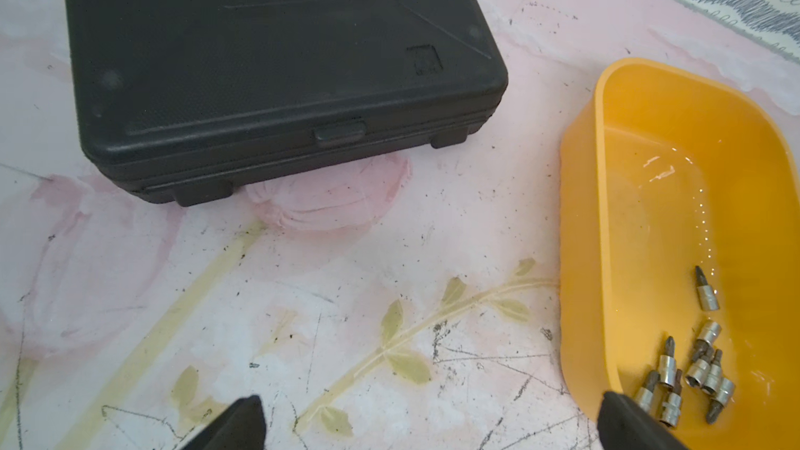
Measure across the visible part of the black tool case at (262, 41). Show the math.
Real span ≈ 21.9 cm
Edge pixels: (71, 60), (484, 20)
Span in pixels = √((484 − 71)² + (60 − 20)²) = 415 px
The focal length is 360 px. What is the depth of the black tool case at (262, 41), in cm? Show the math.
Depth = focal length × real span / span in pixels = 360 × 21.9 / 415 = 19.0 cm
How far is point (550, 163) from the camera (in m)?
0.291
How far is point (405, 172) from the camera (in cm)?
25.8
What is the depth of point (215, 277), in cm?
20.9
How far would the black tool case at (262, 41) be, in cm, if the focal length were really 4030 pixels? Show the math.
Depth = focal length × real span / span in pixels = 4030 × 21.9 / 415 = 212.7 cm
